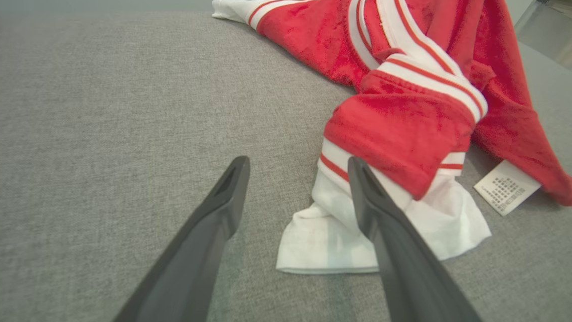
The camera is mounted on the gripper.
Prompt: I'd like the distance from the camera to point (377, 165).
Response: 111 mm

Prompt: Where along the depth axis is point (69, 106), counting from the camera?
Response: 158 mm

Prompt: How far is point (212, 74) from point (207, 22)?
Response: 117 mm

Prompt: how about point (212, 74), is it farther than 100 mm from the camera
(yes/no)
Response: yes

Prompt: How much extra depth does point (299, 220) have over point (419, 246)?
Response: 65 mm

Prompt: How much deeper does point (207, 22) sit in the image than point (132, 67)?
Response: 81 mm

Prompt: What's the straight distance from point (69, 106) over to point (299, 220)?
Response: 166 mm

